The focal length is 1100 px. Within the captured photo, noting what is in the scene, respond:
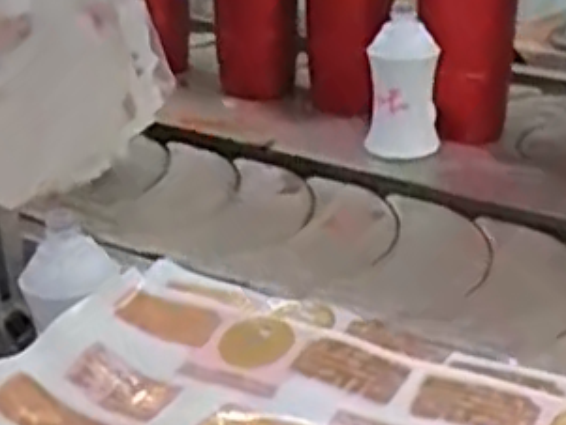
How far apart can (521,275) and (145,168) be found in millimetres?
339

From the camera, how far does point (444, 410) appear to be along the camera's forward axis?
531 mm

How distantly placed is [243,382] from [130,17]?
0.213 m

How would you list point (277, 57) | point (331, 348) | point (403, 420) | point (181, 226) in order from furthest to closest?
point (277, 57) → point (181, 226) → point (331, 348) → point (403, 420)

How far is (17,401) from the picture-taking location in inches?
21.62

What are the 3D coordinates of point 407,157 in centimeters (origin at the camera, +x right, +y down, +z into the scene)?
(10.0, -4.4, 88.1)

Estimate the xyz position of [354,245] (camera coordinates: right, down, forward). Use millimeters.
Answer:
(51, 23, 779)

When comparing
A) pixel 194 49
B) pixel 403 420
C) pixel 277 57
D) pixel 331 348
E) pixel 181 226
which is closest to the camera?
pixel 403 420

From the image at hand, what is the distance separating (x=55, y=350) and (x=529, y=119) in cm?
54.3

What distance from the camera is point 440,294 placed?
710 millimetres

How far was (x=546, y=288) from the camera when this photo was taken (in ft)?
2.322

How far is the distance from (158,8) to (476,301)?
22.22 inches

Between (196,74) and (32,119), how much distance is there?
0.568 meters

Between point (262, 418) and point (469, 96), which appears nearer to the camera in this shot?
point (262, 418)

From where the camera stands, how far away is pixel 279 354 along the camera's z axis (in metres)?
0.586

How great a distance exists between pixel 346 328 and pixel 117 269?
134mm

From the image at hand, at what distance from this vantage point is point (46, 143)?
1.964 feet

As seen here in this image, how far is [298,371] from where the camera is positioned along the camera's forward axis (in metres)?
0.572

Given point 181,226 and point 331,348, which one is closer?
point 331,348

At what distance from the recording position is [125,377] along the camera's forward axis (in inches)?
22.75

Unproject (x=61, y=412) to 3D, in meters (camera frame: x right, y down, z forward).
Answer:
(-0.111, 0.100, 0.548)

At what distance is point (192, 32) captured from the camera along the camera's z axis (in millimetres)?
1196
